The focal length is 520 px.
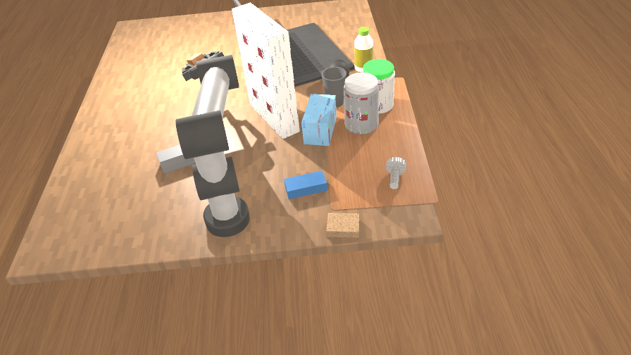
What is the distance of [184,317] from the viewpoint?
171.6cm

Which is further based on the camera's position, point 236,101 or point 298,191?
point 236,101

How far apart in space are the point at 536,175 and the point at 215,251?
147.7 centimetres

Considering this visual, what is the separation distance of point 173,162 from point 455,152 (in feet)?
4.34

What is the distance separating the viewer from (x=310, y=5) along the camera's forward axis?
192.0 centimetres

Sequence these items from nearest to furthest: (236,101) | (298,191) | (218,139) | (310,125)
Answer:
(218,139) → (298,191) → (310,125) → (236,101)

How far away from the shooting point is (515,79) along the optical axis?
2.56 metres

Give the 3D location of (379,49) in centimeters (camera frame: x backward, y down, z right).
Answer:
(-166.4, -41.2, 20.8)

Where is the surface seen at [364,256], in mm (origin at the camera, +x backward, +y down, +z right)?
(-1844, 283, 175)

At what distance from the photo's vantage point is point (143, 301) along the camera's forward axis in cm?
177.0

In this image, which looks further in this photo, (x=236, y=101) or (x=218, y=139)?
(x=236, y=101)

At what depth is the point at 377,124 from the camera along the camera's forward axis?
1360mm

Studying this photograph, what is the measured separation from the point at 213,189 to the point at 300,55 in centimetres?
74.1

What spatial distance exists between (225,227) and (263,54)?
0.42 meters

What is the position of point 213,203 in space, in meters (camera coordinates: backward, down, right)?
(-1.095, 0.056, -0.216)

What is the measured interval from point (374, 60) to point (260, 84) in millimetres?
311

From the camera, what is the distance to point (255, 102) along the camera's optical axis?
4.708ft

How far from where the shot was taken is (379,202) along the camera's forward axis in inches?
46.51

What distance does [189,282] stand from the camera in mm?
1815

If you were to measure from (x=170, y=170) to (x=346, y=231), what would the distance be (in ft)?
1.63

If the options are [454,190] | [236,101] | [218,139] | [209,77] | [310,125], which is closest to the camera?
[218,139]

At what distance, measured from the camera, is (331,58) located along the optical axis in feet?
5.32
